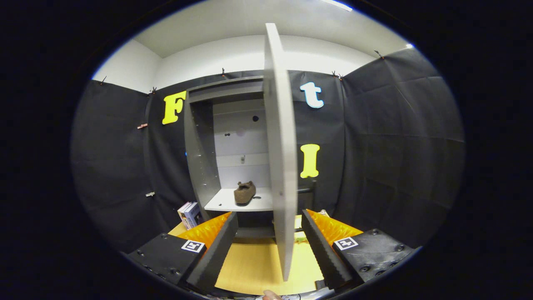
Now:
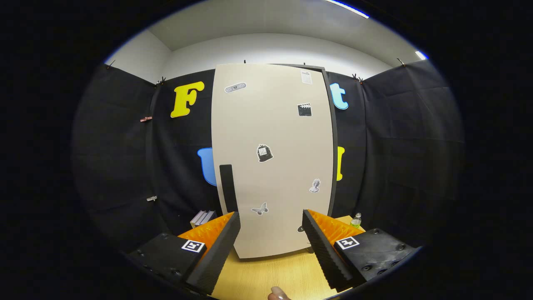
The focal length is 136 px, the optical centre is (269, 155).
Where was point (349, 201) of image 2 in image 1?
[329, 196]
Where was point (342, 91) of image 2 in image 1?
[318, 90]
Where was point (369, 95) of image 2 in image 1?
[348, 91]
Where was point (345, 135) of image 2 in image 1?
[320, 132]
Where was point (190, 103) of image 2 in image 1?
[178, 111]
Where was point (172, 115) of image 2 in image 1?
[163, 122]
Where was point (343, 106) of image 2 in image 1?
[317, 104]
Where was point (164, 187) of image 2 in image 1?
[160, 184]
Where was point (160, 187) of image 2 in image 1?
[157, 184]
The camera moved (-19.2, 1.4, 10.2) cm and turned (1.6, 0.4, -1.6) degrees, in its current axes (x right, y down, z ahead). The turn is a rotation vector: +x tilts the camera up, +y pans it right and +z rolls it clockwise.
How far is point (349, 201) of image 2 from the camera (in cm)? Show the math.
Same point in image 1: (329, 196)
Lens distortion: too large to triangulate
Depth ≈ 104.5 cm
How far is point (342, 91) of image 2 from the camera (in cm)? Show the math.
Same point in image 1: (318, 90)
Lens distortion: too large to triangulate
Depth ≈ 93.9 cm
